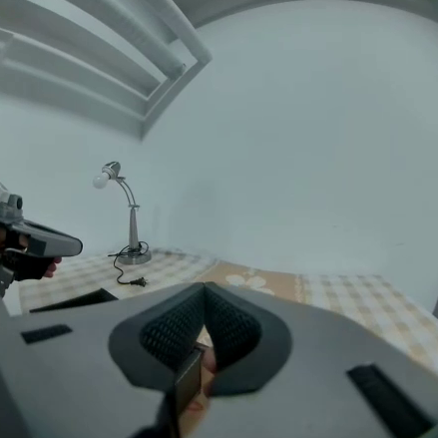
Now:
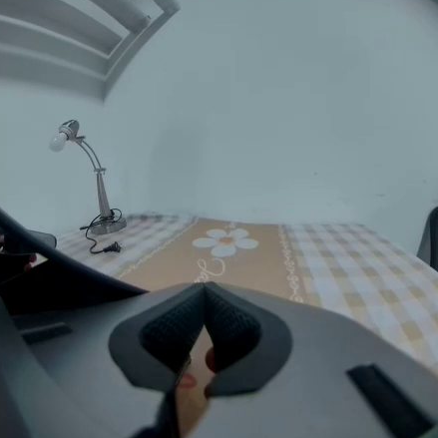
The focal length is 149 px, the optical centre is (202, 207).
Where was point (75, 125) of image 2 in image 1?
[117, 166]
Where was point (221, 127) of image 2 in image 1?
[247, 178]
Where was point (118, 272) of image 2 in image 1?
hidden
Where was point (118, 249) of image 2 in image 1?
[143, 284]
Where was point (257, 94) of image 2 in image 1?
[281, 148]
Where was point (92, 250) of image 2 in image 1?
[119, 280]
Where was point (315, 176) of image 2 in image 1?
[334, 228]
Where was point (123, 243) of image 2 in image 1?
[148, 279]
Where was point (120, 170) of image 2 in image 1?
[151, 205]
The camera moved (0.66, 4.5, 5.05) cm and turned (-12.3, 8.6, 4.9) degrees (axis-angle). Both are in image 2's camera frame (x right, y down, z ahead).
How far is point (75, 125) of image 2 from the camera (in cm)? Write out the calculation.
Same point in image 1: (117, 166)
Lens distortion: too large to triangulate
Depth: about 34.8 cm
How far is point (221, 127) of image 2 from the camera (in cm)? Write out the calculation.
Same point in image 1: (247, 178)
Lens distortion: too large to triangulate
Depth: about 51.2 cm
